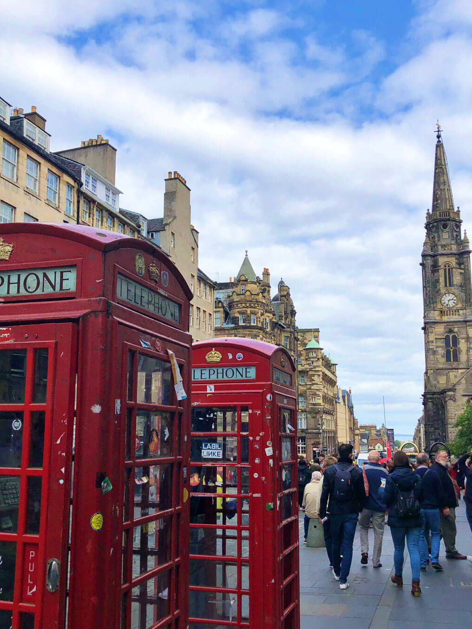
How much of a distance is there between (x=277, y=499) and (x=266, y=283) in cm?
6155

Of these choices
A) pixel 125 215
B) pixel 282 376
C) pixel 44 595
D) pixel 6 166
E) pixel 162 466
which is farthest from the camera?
pixel 125 215

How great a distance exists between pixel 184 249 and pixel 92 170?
13056 millimetres

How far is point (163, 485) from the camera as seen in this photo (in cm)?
358

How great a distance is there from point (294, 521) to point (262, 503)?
3.26 ft

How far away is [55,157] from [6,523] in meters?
31.3

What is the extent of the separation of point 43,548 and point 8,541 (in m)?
0.21

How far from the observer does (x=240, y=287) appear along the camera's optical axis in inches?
2505

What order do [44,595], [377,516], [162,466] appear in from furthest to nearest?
[377,516], [162,466], [44,595]

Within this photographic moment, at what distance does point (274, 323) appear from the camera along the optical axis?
6877cm

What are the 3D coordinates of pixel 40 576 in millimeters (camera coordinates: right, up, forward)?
(-871, -1167, 2758)

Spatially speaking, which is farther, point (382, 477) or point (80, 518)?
point (382, 477)

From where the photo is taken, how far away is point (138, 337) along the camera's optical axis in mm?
3292

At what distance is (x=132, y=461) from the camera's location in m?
3.17

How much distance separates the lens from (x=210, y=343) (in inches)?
247

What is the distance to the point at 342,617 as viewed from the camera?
7.55m

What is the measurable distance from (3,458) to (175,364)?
1.13 metres

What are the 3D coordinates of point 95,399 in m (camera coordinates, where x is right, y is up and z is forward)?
(-0.66, -0.39, 2.87)

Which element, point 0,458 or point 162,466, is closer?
point 0,458

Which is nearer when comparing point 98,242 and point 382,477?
point 98,242

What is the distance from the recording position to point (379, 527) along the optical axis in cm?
1081

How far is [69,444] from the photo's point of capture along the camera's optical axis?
281 cm

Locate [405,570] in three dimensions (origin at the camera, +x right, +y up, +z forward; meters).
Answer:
(2.86, -4.31, 10.42)
